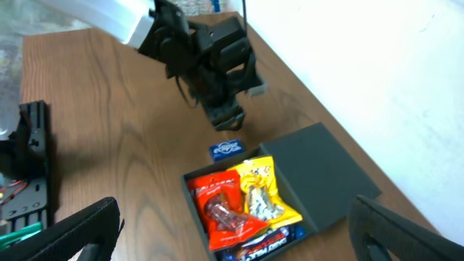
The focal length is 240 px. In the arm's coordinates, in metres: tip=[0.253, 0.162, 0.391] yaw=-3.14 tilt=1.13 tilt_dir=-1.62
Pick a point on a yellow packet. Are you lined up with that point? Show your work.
Yellow packet: at (266, 206)
Spot straight below the gripper: below the image
Gap right in the image ~ 0.106 m
Gap up in the image ~ 0.140 m
Image right, in the arm's axes = (cos(yaw), sin(yaw)) = (cos(-3.14), sin(-3.14)) = (-1.000, -0.002)
Image up, in the arm's axes = (-sin(yaw), cos(yaw)) = (0.002, -1.000)
Move = gap right * image right + gap up * image up = 0.106 * (-1.000, -0.002) + 0.140 * (0.002, -1.000) = (-0.106, -0.140) m
Goal = tip + move = (0.253, 0.162) + (-0.106, -0.140) = (0.147, 0.022) m
Length of the move = sqrt((-0.106)**2 + (-0.140)**2) = 0.176 m
Lined up (within 0.02 m)? 0.176 >= 0.02, so no
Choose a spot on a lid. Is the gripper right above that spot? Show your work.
Lid: at (326, 177)
Spot straight below the gripper: below the image
Gap right in the image ~ 0.233 m
Gap up in the image ~ 0.199 m
Image right, in the arm's axes = (cos(yaw), sin(yaw)) = (cos(-3.14), sin(-3.14)) = (-1.000, -0.002)
Image up, in the arm's axes = (-sin(yaw), cos(yaw)) = (0.002, -1.000)
Move = gap right * image right + gap up * image up = 0.233 * (-1.000, -0.002) + 0.199 * (0.002, -1.000) = (-0.233, -0.199) m
Goal = tip + move = (0.253, 0.162) + (-0.233, -0.199) = (0.020, -0.037) m
Length of the move = sqrt((-0.233)**2 + (-0.199)**2) = 0.306 m
Lined up (within 0.02 m)? 0.306 >= 0.02, so no
